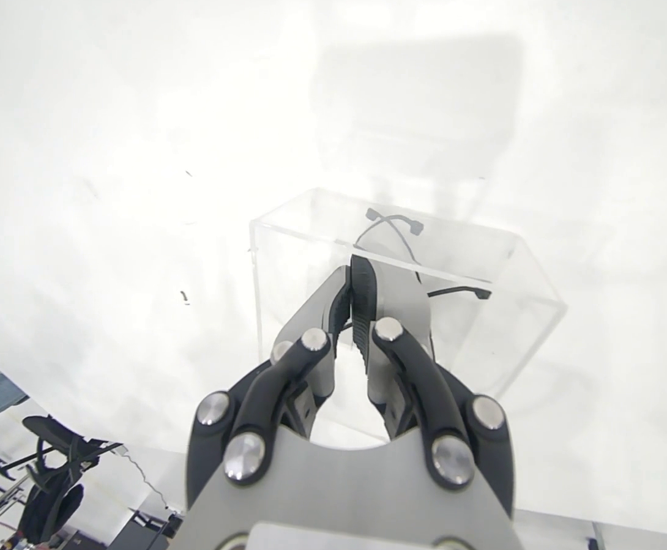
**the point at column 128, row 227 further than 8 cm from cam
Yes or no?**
yes

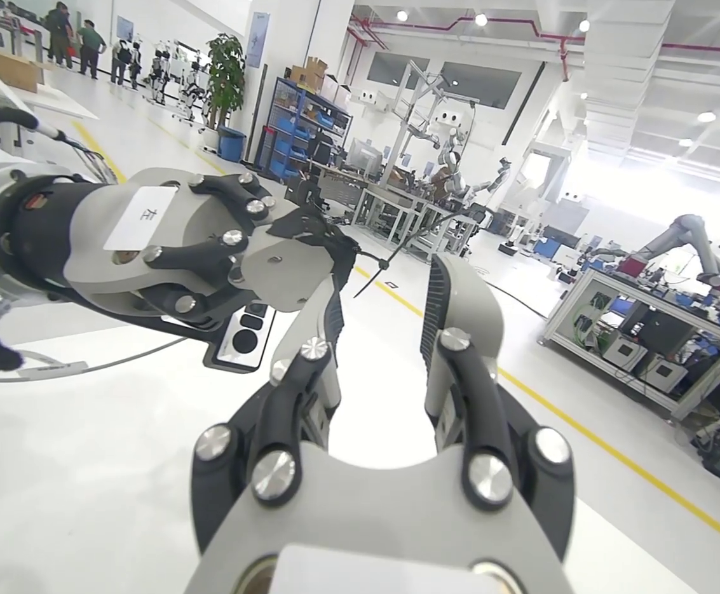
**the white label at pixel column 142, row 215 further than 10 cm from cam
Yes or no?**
yes

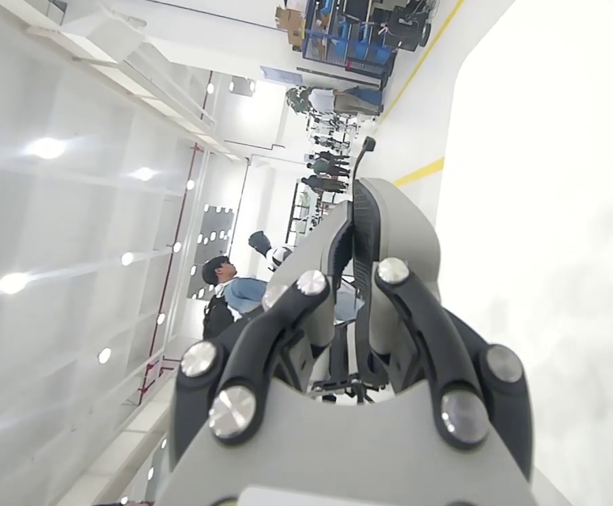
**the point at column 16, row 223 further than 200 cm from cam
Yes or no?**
yes

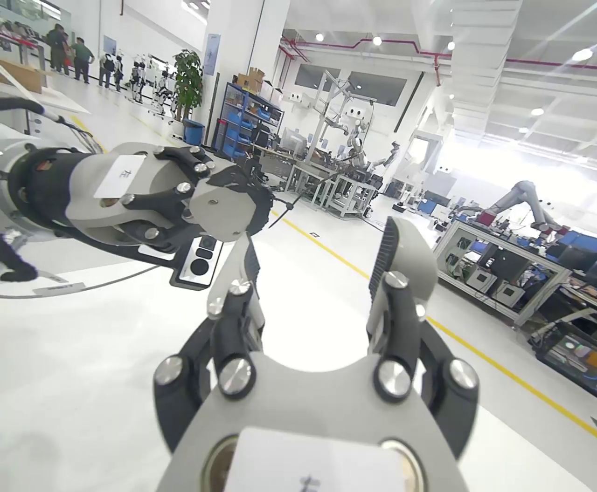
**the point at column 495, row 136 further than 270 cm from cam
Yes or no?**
yes

